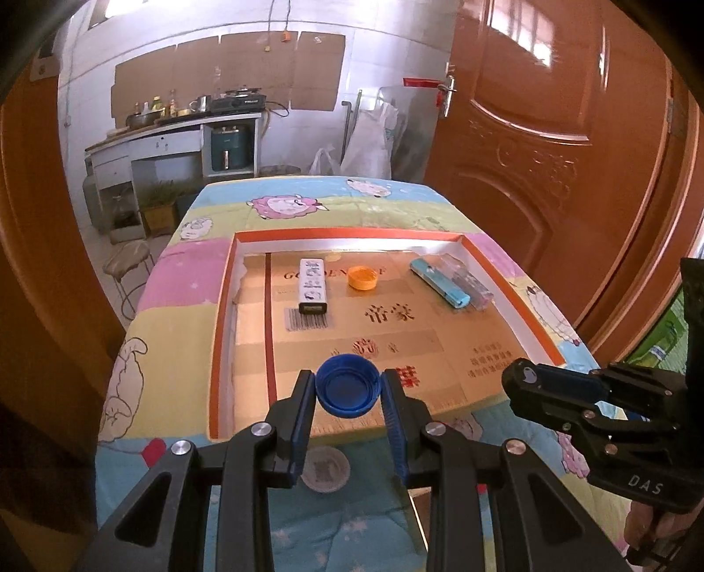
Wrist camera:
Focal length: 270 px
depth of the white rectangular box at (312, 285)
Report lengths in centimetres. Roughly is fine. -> About 25 centimetres.
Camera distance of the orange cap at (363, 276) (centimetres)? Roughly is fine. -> It's about 28 centimetres away.
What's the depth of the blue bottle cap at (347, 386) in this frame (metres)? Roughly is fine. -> Close to 0.12 metres.
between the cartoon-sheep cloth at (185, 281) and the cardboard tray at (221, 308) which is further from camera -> The cartoon-sheep cloth is farther.
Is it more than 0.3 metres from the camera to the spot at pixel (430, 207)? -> Yes
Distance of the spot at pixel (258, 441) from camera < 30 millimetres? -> No
